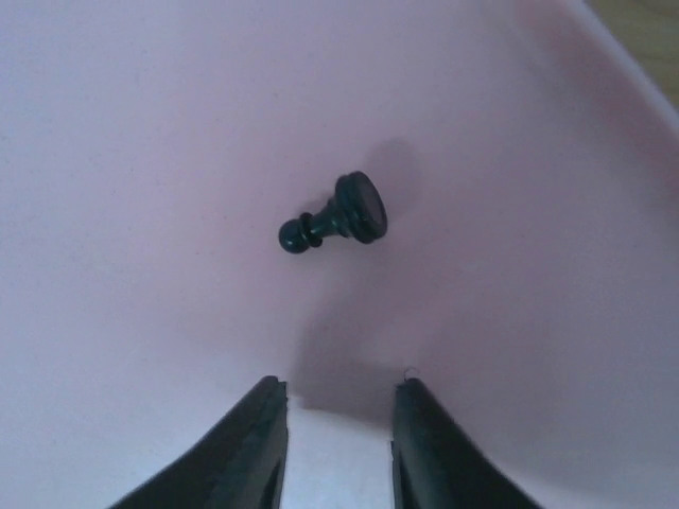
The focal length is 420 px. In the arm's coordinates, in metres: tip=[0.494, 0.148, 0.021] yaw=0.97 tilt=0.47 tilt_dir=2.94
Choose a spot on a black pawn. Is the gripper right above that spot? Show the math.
Black pawn: at (354, 212)
Going straight down, the gripper lands at: (348, 394)
Gap right in the image ≈ 0.004 m
Gap up in the image ≈ 0.042 m
Image right, in the arm's axes = (cos(yaw), sin(yaw)) = (cos(0.97), sin(0.97)) = (0.565, 0.825)
Image up, in the arm's axes = (-sin(yaw), cos(yaw)) = (-0.825, 0.565)
Move = gap right × image right + gap up × image up = 0.004 × (0.565, 0.825) + 0.042 × (-0.825, 0.565) = (-0.032, 0.027) m
New position = tip + move = (0.494, 0.148) + (-0.032, 0.027) = (0.462, 0.175) m
Length of the move = √((-0.032)² + 0.027²) = 0.042 m
Lined up (within 0.02 m)? 0.042 ≥ 0.02, so no
